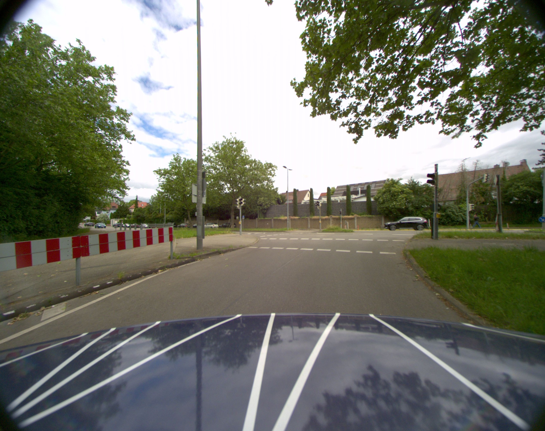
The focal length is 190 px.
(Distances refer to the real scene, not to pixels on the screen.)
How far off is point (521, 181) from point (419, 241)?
29.1 metres

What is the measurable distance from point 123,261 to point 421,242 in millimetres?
13409

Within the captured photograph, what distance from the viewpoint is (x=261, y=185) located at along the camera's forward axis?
28.2 m

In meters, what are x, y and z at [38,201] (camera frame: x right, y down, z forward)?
(-16.74, -1.12, 13.63)

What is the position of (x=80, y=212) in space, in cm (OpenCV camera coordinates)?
(-2114, -61, 2096)

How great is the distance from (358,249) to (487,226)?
31035 millimetres

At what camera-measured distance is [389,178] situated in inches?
1161

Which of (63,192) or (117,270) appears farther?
(63,192)

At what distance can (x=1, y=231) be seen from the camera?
35.9ft

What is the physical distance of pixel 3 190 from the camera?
1102cm

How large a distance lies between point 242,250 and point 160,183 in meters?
30.0

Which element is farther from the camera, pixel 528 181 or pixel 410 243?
pixel 528 181

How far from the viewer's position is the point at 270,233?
19735mm

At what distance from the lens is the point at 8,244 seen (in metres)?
11.3

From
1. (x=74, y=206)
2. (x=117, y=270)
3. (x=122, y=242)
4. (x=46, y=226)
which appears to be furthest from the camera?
(x=74, y=206)

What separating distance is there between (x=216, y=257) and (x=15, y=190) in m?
15.2

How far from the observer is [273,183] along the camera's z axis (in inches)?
1230

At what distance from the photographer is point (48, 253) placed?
13.0 ft

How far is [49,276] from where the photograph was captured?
6.31 m

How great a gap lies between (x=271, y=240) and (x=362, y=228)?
2263cm

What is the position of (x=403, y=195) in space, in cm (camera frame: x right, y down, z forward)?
(1909, -328, 2814)

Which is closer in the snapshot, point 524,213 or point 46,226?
point 46,226

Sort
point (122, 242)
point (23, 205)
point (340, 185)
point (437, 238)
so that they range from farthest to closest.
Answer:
1. point (340, 185)
2. point (23, 205)
3. point (437, 238)
4. point (122, 242)
